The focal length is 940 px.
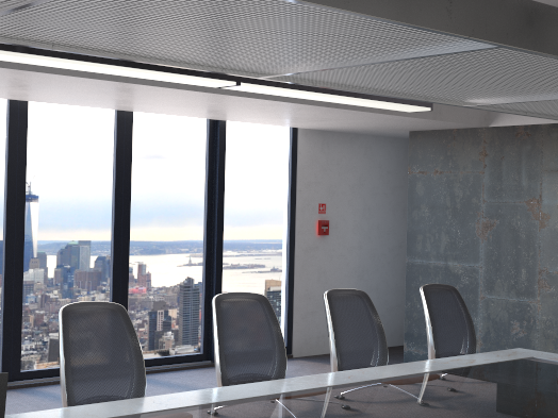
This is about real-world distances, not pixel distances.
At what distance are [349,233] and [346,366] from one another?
5364 millimetres

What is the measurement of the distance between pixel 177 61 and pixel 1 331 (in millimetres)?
4829

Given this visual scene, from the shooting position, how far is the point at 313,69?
4245mm

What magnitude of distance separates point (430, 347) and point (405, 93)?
6.66 feet

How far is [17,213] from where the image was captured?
325 inches

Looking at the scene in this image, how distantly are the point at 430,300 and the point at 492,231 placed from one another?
3376 millimetres

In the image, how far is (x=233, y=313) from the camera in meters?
5.47

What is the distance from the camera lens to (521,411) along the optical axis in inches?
181

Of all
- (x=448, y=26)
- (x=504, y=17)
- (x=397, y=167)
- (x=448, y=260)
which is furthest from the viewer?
(x=397, y=167)

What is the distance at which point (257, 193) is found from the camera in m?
10.2

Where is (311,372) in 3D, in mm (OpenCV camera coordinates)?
(322, 1659, 9658)

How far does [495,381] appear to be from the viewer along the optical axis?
5358 mm

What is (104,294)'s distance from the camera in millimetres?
8935

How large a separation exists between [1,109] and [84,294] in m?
1.90

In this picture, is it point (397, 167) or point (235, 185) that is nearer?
point (235, 185)

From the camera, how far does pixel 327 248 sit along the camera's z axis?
35.8ft

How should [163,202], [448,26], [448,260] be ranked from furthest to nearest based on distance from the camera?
[448,260] → [163,202] → [448,26]

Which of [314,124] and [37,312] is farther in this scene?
[314,124]

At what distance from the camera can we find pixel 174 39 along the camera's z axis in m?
3.61

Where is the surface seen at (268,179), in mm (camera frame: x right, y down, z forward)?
(-114, -325, 10306)

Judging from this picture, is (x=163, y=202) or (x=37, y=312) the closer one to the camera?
(x=37, y=312)

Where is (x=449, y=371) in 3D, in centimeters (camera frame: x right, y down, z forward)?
(98, 94, 561)

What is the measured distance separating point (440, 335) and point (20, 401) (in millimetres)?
3508
